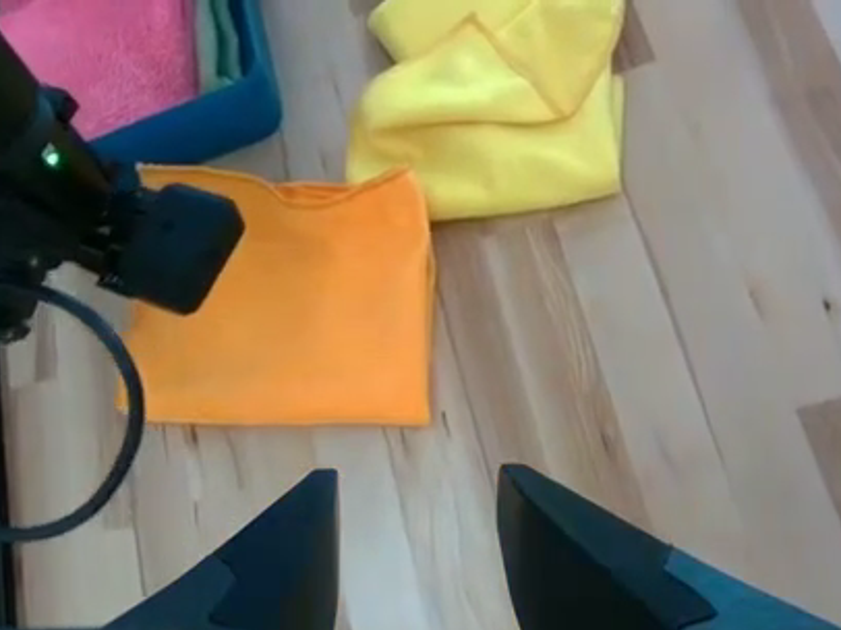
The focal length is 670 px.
Input: Measure the gap from the fingertips to the yellow towel @ (491, 112). (in inches) Digits only.
Output: 13.6
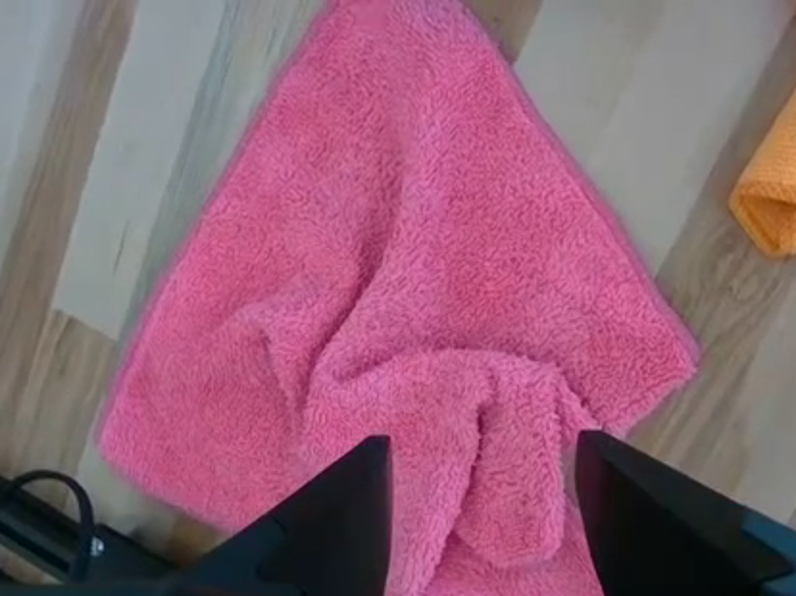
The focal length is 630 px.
Input: Measure the gap from the fingertips to the pink towel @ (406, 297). (in inches) Digits only.
Output: 6.3
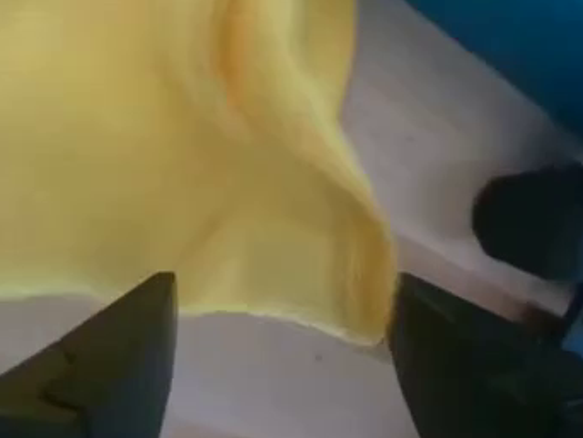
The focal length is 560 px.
Input: Measure the gap from the fingertips to the yellow towel @ (31, 69). (in inches) Digits only.
Output: 3.4
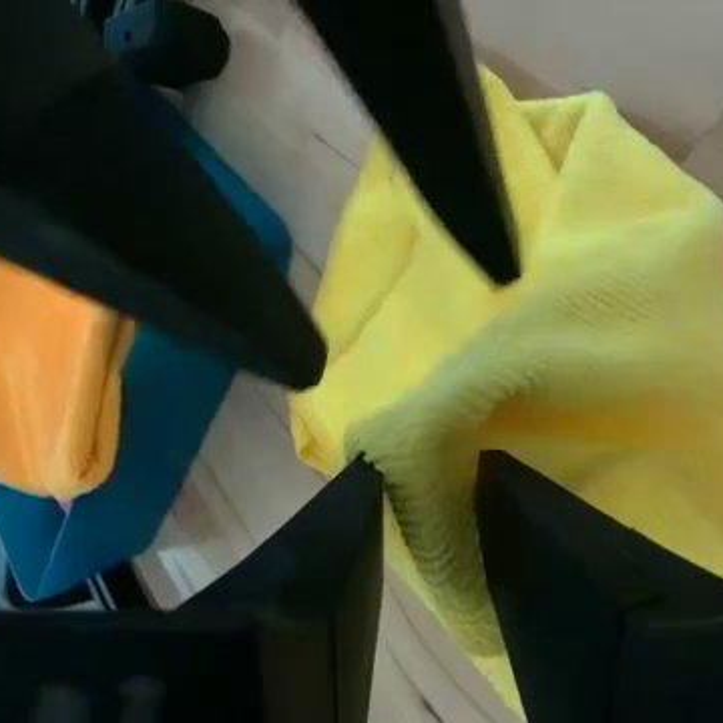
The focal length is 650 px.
Input: Measure the gap from the fingertips to the yellow towel @ (585, 370). (in inches) Digits only.
Output: 1.6
